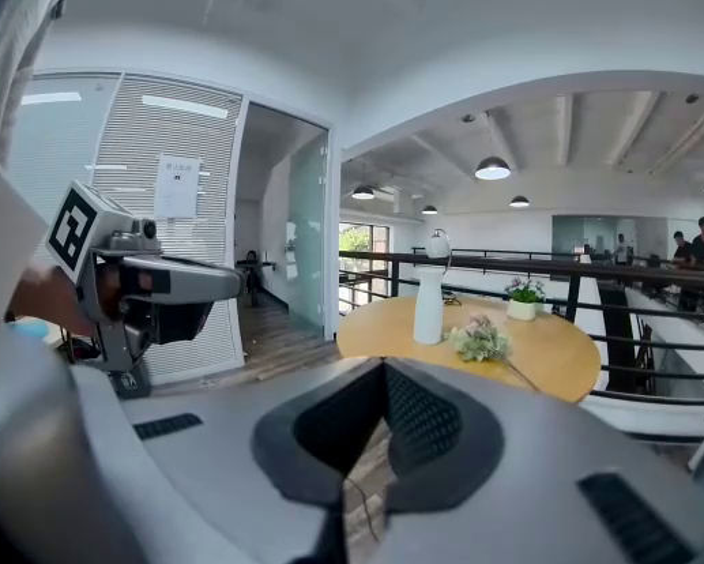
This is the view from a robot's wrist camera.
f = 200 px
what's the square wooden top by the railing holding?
It's round, not square; it holds flowers and a white vase.
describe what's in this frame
A wrist view of a gripper in an upstairs office area, with another gripper at left, glass partitions, and a light wood surface holding flowers and a white vase beside a dark railing.
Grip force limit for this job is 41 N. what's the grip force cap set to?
The grip force limit is 41 N.
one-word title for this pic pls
Mezzanine
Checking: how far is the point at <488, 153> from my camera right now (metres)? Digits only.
3.52
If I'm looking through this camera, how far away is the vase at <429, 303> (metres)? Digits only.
0.56
